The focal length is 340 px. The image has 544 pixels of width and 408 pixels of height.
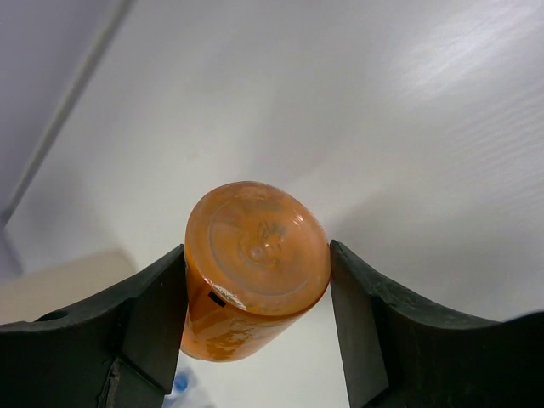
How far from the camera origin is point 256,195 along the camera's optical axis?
0.444ft

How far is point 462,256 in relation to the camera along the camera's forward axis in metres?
0.259

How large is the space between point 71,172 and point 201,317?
543mm

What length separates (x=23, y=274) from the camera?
0.782 metres

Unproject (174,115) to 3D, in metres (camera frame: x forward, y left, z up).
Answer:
(0.396, 0.117, 0.108)

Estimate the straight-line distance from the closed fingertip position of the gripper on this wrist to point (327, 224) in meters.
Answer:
0.178

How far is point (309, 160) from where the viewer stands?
31.3 cm

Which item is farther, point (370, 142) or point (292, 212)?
point (370, 142)

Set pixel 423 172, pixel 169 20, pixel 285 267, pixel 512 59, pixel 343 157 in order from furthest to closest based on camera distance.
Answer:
1. pixel 169 20
2. pixel 343 157
3. pixel 423 172
4. pixel 512 59
5. pixel 285 267

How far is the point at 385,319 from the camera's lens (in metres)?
0.074

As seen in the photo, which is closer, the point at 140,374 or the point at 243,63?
the point at 140,374

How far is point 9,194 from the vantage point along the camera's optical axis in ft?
2.352

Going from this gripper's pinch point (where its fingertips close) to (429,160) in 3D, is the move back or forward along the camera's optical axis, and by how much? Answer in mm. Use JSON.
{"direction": "forward", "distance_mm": 108}

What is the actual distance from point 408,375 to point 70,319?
68 millimetres

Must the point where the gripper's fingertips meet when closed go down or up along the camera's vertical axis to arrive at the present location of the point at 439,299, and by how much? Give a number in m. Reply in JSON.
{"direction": "down", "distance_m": 0.058}

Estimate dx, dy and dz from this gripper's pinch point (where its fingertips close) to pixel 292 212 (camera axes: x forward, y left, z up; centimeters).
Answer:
(-1.3, -1.3, 1.7)

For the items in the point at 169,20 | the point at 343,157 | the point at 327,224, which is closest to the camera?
the point at 343,157

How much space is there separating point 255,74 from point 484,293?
0.273m

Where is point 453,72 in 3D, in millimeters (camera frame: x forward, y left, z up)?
(235, -127, 95)

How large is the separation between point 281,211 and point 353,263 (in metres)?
0.037

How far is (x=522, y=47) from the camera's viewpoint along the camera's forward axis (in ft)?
0.696

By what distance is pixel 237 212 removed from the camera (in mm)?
128

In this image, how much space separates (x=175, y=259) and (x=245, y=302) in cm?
3.1

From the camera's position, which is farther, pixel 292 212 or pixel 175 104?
pixel 175 104

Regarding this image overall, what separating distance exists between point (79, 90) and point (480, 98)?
0.513 m

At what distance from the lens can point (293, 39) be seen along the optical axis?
0.964 ft

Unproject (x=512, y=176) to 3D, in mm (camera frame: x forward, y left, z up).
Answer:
(230, -165, 21)
